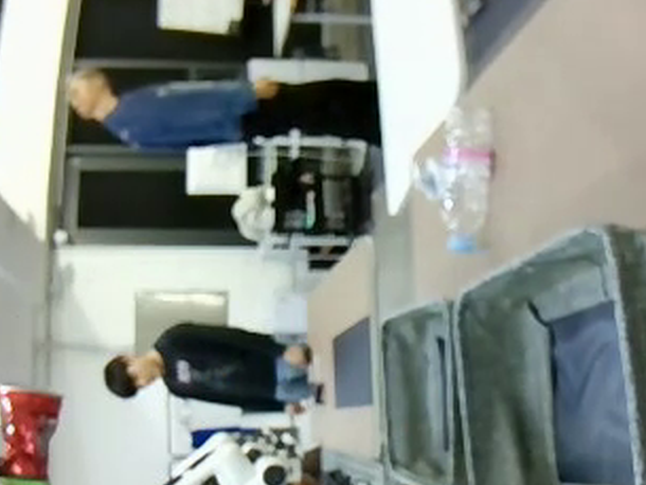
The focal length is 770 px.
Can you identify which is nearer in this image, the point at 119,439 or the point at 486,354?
the point at 486,354

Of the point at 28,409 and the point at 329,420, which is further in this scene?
the point at 329,420

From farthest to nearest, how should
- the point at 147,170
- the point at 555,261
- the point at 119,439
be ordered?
1. the point at 147,170
2. the point at 119,439
3. the point at 555,261

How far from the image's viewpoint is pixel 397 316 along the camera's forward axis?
1055 millimetres

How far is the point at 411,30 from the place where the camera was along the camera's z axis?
173.8 centimetres

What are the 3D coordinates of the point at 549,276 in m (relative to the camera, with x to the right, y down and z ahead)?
(0.193, 0.028, 0.642)

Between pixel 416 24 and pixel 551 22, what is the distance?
3.374 feet

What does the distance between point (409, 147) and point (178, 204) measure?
4457mm

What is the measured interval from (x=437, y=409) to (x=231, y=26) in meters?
5.06

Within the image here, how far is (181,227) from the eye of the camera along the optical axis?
19.559 feet

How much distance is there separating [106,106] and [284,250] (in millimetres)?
3051

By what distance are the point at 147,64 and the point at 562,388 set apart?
5630 mm

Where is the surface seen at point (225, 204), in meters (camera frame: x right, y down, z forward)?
(-0.769, -0.304, 6.071)

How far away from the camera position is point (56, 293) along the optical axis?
18.630ft

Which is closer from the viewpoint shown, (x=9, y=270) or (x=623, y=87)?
(x=623, y=87)

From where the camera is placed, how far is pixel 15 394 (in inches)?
20.02

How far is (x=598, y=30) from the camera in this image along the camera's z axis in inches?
24.93

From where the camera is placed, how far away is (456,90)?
1.47 metres

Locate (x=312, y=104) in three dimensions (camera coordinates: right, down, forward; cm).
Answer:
(-5.0, -58.8, 327.9)

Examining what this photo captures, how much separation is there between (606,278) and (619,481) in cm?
16.7

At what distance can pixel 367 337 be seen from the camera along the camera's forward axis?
6.860 feet

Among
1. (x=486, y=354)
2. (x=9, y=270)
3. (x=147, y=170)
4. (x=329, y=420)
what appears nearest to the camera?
(x=486, y=354)

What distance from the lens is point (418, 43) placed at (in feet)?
5.55
